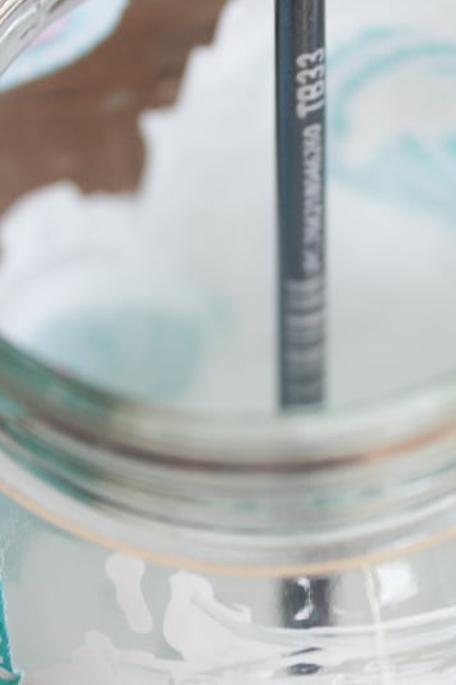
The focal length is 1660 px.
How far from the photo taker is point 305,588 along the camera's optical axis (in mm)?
252

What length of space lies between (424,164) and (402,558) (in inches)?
6.3

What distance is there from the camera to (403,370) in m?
0.39

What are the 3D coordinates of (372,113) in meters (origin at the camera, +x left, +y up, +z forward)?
(-0.03, 0.05, 0.39)

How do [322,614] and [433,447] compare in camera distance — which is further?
[322,614]

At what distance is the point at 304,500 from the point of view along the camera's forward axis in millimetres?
213

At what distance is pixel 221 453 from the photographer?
0.67 ft

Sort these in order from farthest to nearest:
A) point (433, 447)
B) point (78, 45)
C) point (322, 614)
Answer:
point (78, 45), point (322, 614), point (433, 447)

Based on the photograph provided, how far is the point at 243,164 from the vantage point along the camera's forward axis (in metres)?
0.39

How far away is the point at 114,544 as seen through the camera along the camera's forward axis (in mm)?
247

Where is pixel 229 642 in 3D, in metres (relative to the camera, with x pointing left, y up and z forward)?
(0.00, -0.05, 0.26)

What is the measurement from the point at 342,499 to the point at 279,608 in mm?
48

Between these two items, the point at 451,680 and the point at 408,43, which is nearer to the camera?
the point at 451,680

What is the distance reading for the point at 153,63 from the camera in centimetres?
37

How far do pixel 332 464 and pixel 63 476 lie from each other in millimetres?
41

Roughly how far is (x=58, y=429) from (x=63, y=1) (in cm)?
12

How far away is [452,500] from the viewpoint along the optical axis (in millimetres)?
235

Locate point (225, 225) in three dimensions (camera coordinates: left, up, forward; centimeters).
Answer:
(0, 3, 39)

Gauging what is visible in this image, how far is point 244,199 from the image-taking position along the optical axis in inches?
15.4

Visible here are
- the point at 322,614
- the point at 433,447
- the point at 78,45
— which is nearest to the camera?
the point at 433,447

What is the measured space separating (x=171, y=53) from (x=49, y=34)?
5 cm

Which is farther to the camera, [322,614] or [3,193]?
[3,193]

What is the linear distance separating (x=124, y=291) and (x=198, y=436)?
199 mm
